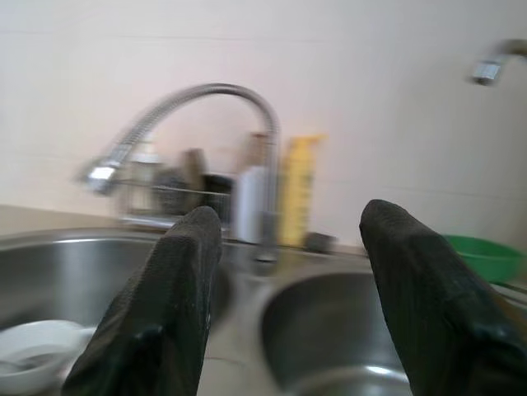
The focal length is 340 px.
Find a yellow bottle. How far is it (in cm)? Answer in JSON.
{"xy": [299, 162], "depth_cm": 56.6}
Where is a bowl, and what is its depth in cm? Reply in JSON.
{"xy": [58, 340], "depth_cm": 49.8}
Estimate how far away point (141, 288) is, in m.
0.060
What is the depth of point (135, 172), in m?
0.613
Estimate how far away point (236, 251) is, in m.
0.549
